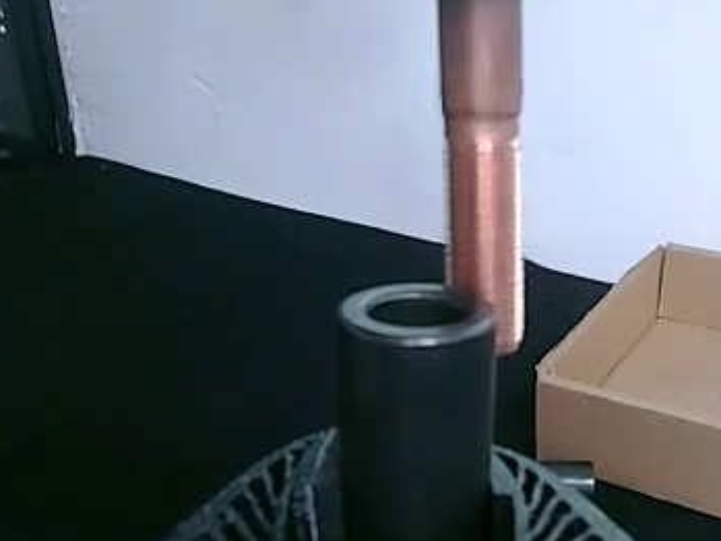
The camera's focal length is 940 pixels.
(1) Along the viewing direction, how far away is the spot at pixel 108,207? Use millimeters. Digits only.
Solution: 538
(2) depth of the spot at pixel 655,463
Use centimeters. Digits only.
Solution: 26.9
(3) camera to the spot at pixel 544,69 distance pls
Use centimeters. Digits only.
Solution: 38.7
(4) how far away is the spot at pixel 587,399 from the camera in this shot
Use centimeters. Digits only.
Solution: 27.5
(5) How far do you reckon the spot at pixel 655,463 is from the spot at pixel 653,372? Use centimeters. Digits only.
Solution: 5.6
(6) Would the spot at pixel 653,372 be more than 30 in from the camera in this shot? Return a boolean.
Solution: False
